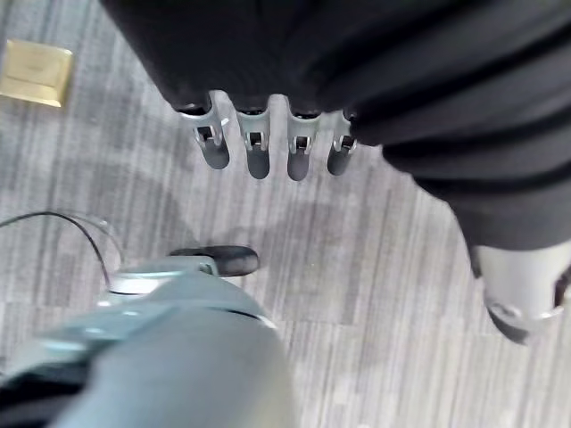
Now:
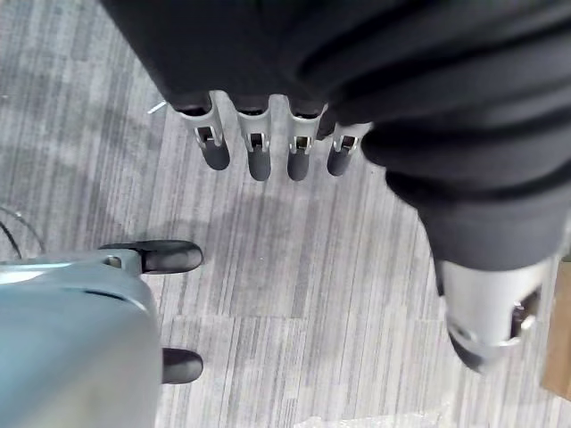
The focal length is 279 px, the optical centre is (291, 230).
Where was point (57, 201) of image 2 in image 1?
[137, 211]
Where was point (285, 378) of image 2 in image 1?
[335, 383]
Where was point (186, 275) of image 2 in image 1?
[243, 278]
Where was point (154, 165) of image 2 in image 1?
[217, 177]
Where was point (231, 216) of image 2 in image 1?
[285, 223]
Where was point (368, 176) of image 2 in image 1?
hidden
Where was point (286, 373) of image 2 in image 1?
[336, 378]
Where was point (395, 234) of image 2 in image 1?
[452, 242]
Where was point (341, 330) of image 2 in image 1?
[392, 339]
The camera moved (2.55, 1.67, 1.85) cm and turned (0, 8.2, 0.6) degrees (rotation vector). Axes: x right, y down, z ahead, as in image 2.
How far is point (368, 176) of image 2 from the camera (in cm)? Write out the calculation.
In image 1: hidden, so can't triangulate
Depth ≈ 71.8 cm
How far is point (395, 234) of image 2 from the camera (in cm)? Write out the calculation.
In image 1: (452, 242)
Lens distortion: small
Corrected for the turn = (452, 242) rotated by (0, -8.2, -0.6) degrees = (403, 240)
Disparity in x = 403 - 395 = 8 px, too small to triangulate
Depth ≈ 75.6 cm
